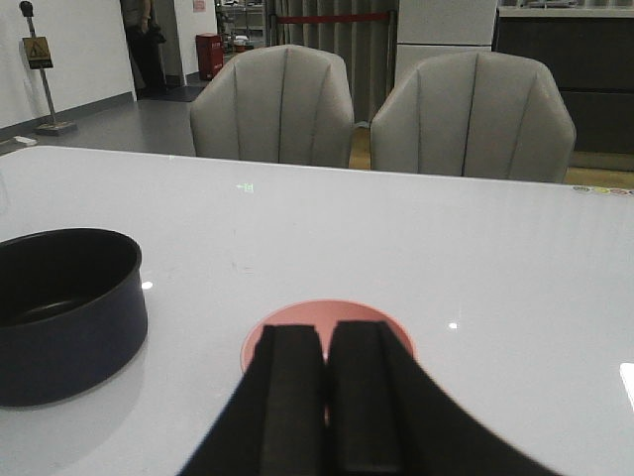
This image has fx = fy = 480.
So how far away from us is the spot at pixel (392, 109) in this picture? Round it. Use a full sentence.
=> In camera coordinates, the spot at pixel (392, 109) has a depth of 125 cm.
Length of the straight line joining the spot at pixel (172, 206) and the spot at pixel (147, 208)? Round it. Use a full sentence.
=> The estimated distance from the spot at pixel (147, 208) to the spot at pixel (172, 206) is 4 cm.
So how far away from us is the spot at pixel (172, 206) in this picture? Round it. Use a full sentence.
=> The range from the camera to the spot at pixel (172, 206) is 80 cm.
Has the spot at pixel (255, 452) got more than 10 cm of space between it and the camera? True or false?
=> False
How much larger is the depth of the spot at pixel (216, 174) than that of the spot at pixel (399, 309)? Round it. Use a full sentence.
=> The camera's distance to the spot at pixel (216, 174) is greater than its distance to the spot at pixel (399, 309) by 42 cm.
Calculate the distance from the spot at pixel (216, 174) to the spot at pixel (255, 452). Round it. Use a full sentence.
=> The distance separating the spot at pixel (216, 174) and the spot at pixel (255, 452) is roughly 90 cm.
